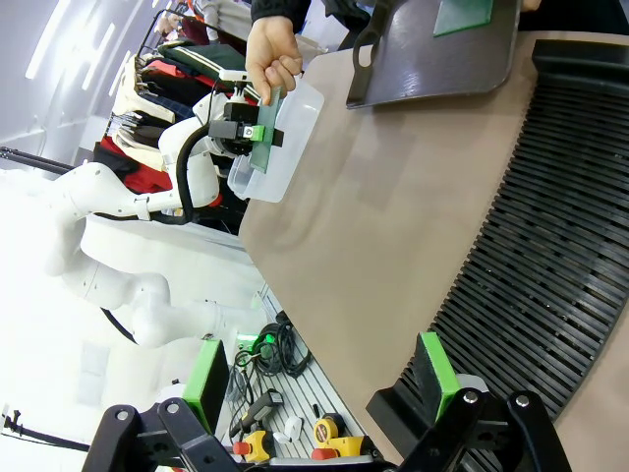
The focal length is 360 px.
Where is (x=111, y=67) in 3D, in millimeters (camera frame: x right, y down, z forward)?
(-3347, -2895, 4683)

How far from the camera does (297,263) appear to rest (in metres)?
0.722

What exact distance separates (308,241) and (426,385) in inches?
23.71

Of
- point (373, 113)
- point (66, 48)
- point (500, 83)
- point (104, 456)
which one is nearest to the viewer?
point (104, 456)

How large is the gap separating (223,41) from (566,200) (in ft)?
10.728

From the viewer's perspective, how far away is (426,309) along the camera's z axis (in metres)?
0.417

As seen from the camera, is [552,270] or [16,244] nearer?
[552,270]

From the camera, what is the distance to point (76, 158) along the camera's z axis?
477.0 centimetres

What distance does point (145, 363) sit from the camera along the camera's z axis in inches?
78.88

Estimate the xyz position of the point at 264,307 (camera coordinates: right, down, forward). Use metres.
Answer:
(-0.159, 0.205, 1.115)

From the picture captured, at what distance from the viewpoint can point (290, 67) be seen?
1.565 ft

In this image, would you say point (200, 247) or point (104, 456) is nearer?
point (104, 456)

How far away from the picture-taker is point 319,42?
314.2 cm

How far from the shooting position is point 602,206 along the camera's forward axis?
0.795 ft

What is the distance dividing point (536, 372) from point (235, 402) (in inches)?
39.78

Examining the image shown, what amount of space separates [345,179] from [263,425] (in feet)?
2.310

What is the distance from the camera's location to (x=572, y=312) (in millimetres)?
248

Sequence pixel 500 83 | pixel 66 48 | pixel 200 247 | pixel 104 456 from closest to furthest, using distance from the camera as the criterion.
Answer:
pixel 104 456 < pixel 500 83 < pixel 200 247 < pixel 66 48

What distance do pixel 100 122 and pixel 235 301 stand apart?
492.5 centimetres

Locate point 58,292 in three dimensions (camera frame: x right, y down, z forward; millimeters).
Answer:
(-1473, 284, 1659)

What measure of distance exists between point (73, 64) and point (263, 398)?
4336 mm

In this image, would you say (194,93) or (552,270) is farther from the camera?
(194,93)

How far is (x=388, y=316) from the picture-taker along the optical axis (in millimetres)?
469
